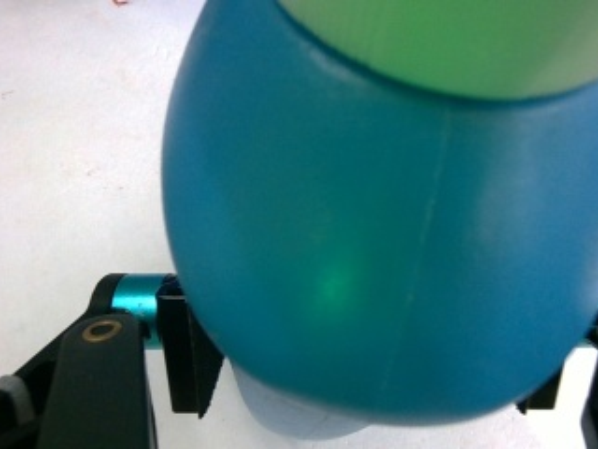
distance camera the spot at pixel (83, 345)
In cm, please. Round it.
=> 7 centimetres
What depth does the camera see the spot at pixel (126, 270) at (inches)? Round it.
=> 8 inches
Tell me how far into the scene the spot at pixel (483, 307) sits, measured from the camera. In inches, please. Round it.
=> 2 inches
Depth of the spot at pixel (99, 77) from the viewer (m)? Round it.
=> 0.26 metres
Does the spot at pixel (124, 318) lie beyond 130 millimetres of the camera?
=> no
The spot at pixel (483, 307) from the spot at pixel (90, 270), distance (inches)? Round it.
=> 8 inches
